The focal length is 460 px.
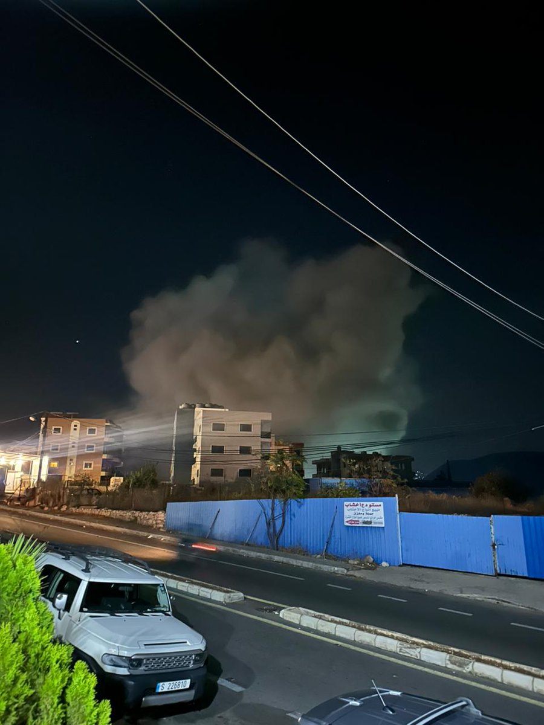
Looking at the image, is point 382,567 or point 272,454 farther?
point 272,454

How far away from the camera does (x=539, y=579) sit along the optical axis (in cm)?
1517

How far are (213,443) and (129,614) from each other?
62.4 m

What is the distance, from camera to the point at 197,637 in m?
5.79

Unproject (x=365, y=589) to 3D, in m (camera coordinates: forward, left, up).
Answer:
(13.78, -2.82, -6.80)

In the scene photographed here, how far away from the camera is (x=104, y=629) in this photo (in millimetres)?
5418

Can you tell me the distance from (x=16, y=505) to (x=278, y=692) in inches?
2062

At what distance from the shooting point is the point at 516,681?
21.3 ft

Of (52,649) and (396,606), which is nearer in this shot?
(52,649)

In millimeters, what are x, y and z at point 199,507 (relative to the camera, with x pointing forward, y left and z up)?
(29109, 4612, -9205)

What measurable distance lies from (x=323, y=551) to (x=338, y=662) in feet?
46.2

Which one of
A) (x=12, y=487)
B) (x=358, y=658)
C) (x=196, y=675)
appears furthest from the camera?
(x=12, y=487)

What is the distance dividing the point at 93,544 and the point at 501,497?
3098cm

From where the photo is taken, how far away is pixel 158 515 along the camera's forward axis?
3328 cm

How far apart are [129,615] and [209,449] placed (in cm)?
6231

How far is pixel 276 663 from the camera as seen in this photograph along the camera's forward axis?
22.9 feet

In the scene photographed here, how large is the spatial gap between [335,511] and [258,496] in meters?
6.94

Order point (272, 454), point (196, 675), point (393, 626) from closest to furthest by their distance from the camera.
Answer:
point (196, 675), point (393, 626), point (272, 454)

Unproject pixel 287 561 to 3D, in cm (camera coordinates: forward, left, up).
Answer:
(1919, -64, -831)

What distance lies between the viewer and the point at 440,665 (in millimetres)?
7156

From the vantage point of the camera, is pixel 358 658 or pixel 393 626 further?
pixel 393 626

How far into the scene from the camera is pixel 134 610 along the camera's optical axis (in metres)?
6.24

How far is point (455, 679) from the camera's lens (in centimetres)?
659
